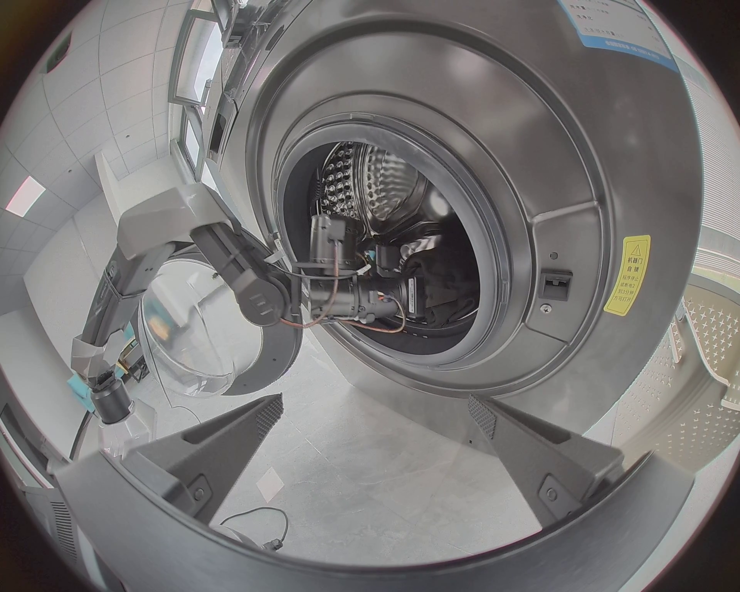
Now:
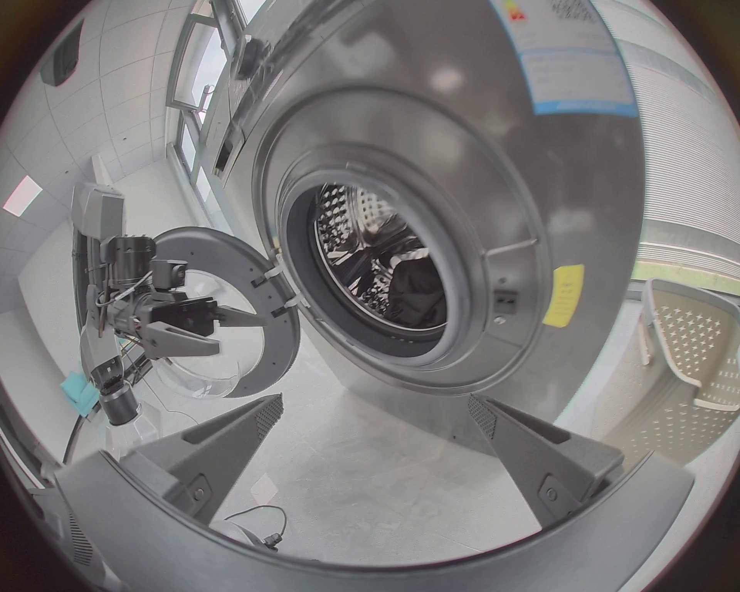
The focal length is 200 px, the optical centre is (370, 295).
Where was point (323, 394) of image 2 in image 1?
[328, 391]
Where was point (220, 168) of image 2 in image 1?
[214, 149]
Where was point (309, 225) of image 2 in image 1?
[310, 205]
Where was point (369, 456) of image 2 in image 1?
[377, 458]
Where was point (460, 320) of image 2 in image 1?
[495, 308]
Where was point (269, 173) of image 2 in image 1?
[265, 145]
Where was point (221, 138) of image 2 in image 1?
[214, 114]
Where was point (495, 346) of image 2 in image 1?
[534, 341]
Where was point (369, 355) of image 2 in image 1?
[379, 352]
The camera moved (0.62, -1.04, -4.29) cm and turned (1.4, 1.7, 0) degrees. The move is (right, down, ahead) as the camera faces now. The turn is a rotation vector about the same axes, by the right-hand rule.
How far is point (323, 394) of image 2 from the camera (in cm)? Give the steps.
In image 1: (328, 391)
Lens distortion: too large to triangulate
Estimated depth ≈ 70.9 cm
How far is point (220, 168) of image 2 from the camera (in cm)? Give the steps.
In image 1: (214, 149)
Lens distortion: too large to triangulate
Estimated depth ≈ 29.5 cm
